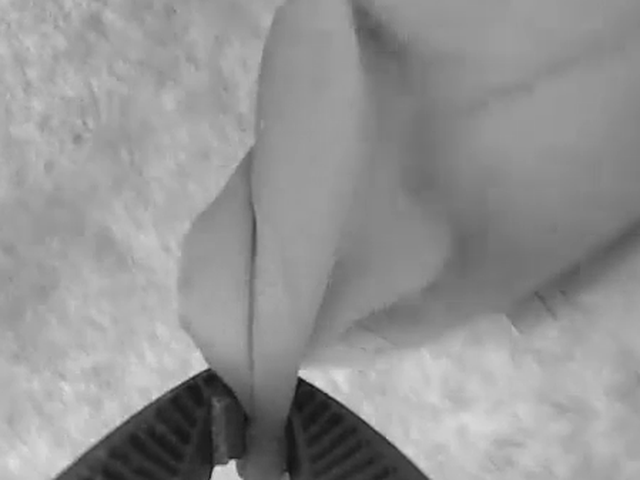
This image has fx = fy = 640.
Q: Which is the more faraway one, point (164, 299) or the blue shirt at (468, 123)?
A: Point (164, 299).
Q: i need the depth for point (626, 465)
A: Approx. 0.258 metres.
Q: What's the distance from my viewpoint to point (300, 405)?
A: Approx. 0.123 metres.
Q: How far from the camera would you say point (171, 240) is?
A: Approx. 0.218 metres.
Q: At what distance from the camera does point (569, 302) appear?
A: Approx. 0.217 metres.
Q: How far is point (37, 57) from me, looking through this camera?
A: Approx. 0.197 metres.
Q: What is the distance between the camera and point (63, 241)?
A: Approx. 0.215 metres.
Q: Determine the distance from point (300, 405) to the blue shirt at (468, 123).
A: Approx. 0.109 metres.
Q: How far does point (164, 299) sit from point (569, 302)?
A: Approx. 0.138 metres.
